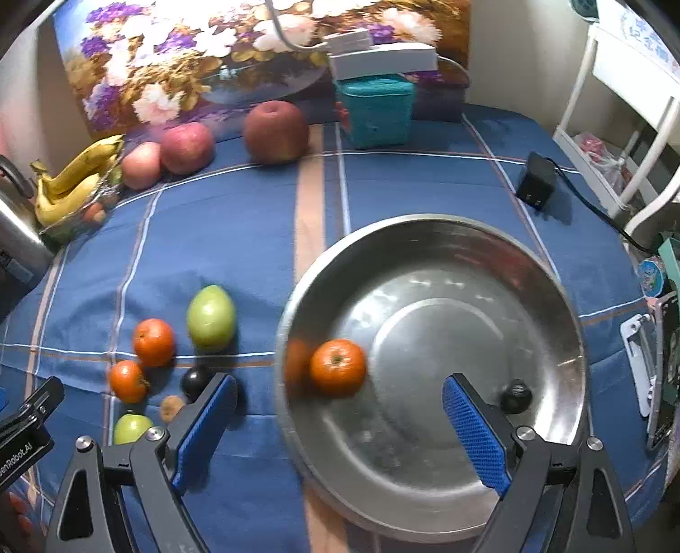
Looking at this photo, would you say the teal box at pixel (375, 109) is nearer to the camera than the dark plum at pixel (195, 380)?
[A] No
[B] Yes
A
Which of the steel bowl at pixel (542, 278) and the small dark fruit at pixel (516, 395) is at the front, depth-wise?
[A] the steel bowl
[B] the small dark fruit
B
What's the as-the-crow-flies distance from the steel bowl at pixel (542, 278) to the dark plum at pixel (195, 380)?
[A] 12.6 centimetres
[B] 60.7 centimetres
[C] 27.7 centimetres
C
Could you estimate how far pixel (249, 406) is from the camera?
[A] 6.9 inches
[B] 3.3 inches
A
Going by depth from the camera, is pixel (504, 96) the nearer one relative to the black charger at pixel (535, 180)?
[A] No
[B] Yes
A
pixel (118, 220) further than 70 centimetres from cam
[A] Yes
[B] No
B
